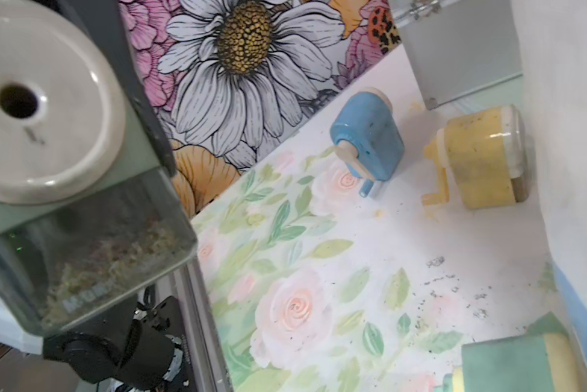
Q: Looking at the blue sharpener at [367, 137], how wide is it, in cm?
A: 7.5 centimetres
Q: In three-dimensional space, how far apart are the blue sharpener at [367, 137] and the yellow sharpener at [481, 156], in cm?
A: 13.3 centimetres
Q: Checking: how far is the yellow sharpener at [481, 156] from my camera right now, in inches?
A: 14.3 inches
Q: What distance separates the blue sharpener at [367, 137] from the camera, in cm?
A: 44.5 centimetres
